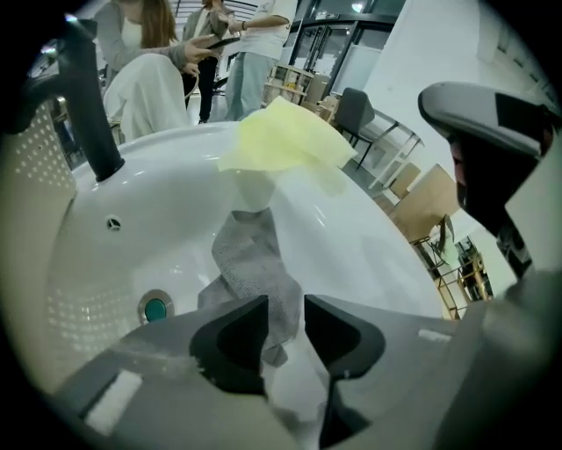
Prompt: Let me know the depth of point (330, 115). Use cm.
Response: The camera is 138 centimetres from point (330, 115).

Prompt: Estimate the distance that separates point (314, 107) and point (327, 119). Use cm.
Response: Around 23 centimetres, point to point.

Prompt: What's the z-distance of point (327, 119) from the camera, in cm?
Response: Approximately 141 centimetres.

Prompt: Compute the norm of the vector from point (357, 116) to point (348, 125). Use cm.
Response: 15 centimetres or so.

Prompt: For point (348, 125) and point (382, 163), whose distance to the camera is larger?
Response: Farther: point (382, 163)

